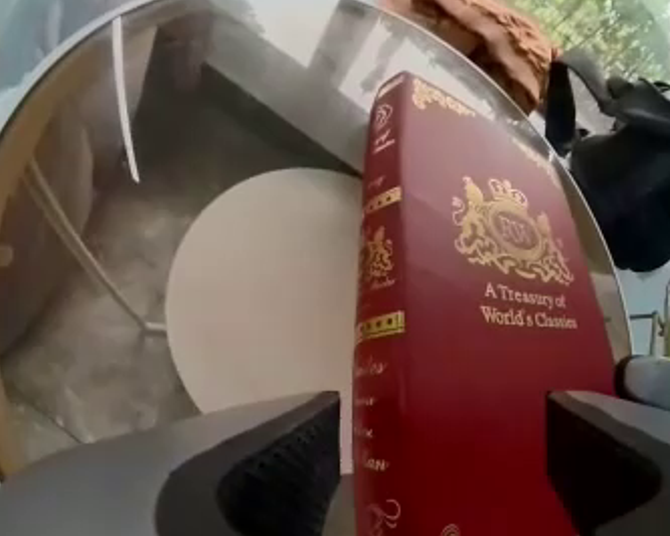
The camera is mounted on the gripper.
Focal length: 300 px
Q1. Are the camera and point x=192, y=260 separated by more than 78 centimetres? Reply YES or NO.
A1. NO

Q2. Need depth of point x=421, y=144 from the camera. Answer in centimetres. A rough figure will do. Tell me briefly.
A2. Its depth is about 15 centimetres.

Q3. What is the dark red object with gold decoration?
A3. A hardcover book

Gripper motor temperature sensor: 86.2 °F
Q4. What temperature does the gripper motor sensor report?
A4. 86.2 °F

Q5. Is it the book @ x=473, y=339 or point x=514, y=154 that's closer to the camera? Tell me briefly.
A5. The book @ x=473, y=339, by the look of it.

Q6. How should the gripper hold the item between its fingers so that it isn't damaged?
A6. Grip it firmly but gently across its closed covers, so it doesn't slip, fall open or get scuffed.

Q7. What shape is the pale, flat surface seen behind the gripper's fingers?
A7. It is round, like a disc.

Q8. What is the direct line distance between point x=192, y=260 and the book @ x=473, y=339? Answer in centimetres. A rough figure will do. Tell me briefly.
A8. About 35 centimetres apart.

